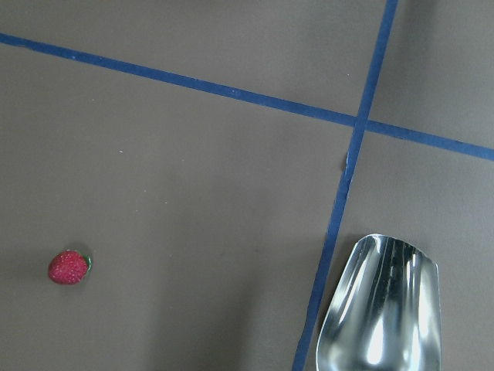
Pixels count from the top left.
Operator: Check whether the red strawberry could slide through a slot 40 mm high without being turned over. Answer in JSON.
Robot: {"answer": true}
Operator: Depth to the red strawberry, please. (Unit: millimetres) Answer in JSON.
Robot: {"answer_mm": 320}
